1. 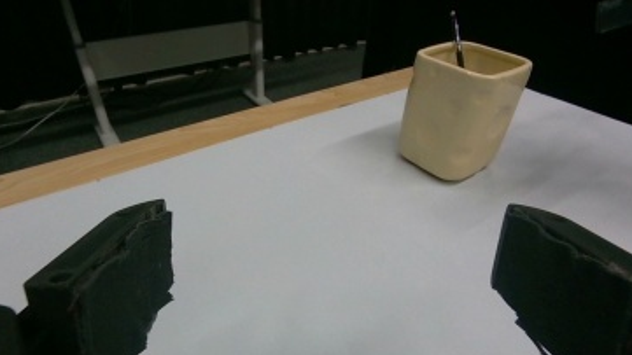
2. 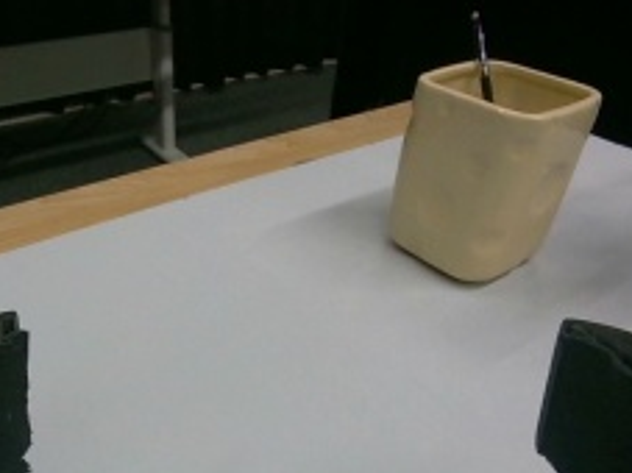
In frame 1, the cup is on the right.
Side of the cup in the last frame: right.
